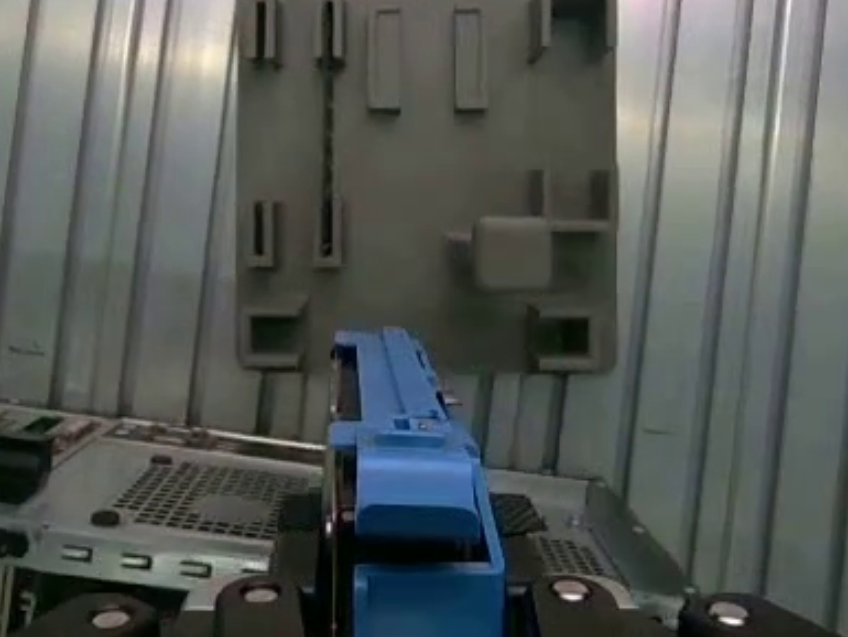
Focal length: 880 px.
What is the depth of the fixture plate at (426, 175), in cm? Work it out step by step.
Actual size ≈ 20.1 cm
Edge pixels: (236, 175), (615, 175)
Size in pixels = 615 − 236 = 379 px
Distance from the camera = focal length × actual size / size in pixels = 880 × 20.1 / 379 = 46.7 cm
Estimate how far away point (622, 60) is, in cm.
48.7
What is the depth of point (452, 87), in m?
0.480
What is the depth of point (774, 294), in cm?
47.8
